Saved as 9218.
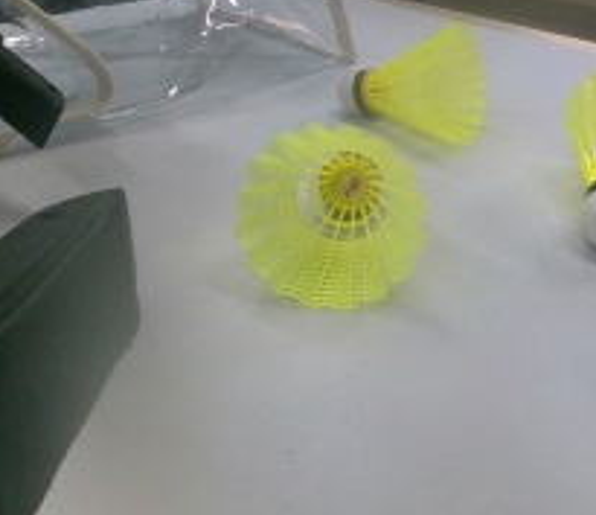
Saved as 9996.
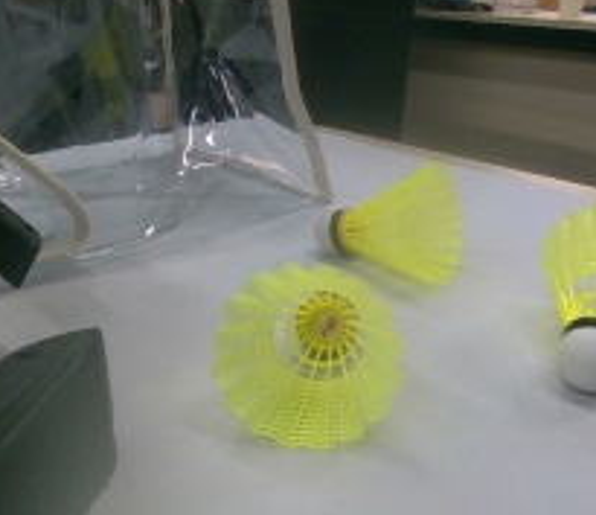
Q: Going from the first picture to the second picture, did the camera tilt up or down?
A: up
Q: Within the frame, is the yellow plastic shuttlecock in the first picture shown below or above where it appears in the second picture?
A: above
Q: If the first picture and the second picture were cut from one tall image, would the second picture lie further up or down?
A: up
